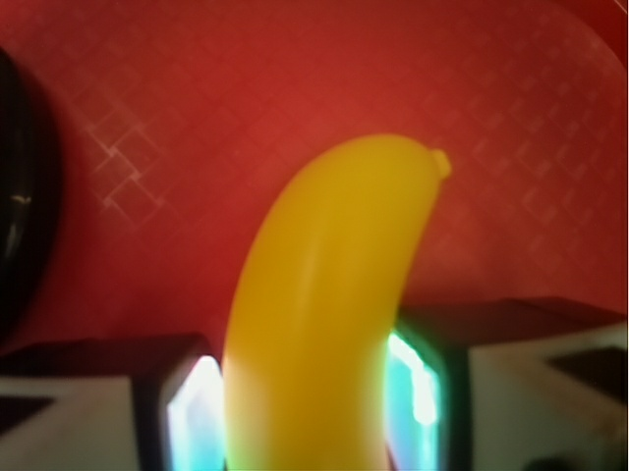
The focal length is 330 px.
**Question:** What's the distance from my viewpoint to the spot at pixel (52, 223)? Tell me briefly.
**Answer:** Roughly 7.1 cm from the viewpoint.

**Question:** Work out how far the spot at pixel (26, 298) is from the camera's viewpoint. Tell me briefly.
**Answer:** 6.9 cm, roughly.

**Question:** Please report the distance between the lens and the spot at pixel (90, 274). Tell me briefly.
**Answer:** 7.2 cm or so.

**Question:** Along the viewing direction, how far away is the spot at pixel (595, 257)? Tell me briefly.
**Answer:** About 8.8 cm from the camera.

